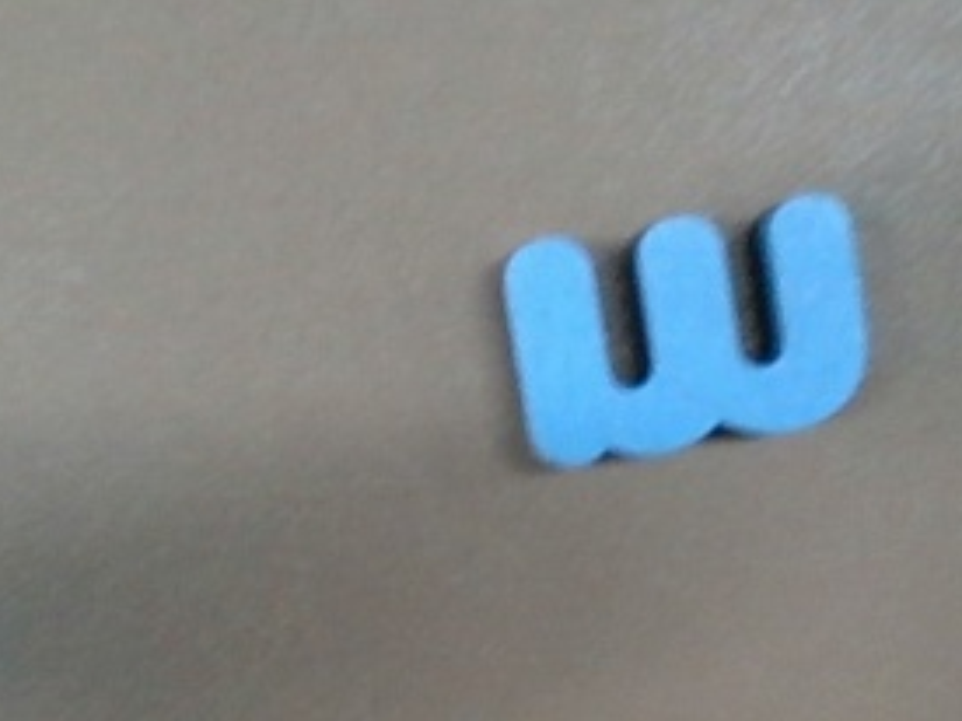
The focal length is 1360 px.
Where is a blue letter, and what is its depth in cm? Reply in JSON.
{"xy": [701, 386], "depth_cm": 14.4}
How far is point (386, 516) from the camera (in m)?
0.153
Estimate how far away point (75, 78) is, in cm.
14.6
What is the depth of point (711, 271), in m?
0.143
